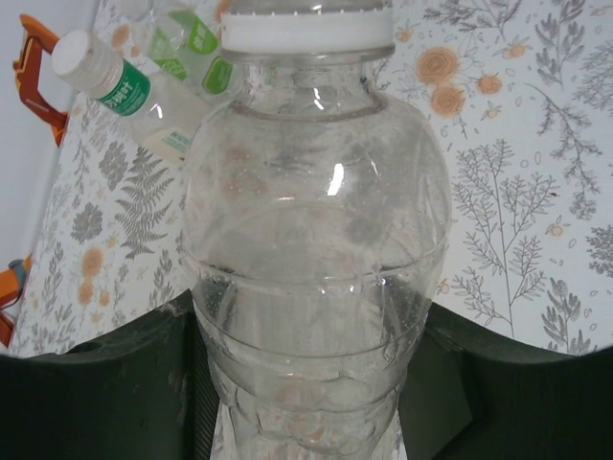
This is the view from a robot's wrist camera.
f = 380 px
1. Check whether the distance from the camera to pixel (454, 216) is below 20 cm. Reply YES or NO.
NO
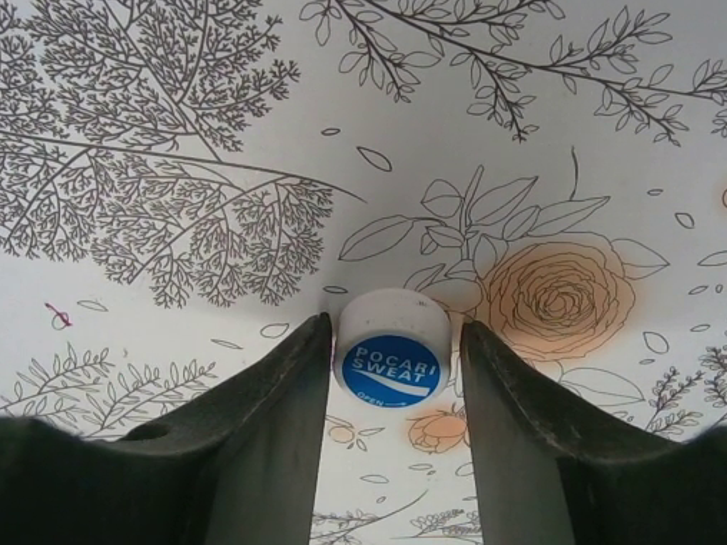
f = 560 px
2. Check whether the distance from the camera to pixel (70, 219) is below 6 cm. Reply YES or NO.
NO
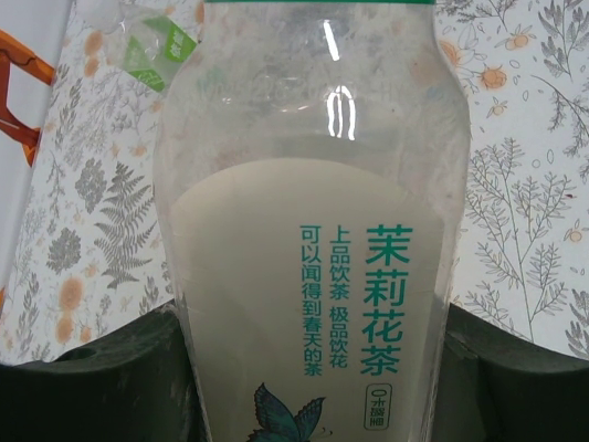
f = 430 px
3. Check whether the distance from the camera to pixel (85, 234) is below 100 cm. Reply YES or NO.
YES
